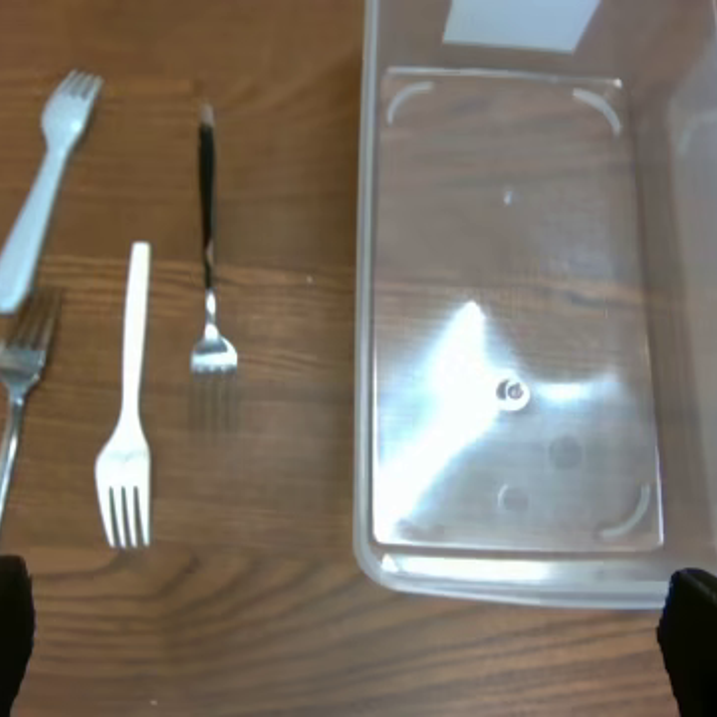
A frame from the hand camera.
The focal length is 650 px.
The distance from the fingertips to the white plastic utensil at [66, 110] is 38.1 cm.
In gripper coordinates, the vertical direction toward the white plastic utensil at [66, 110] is up.
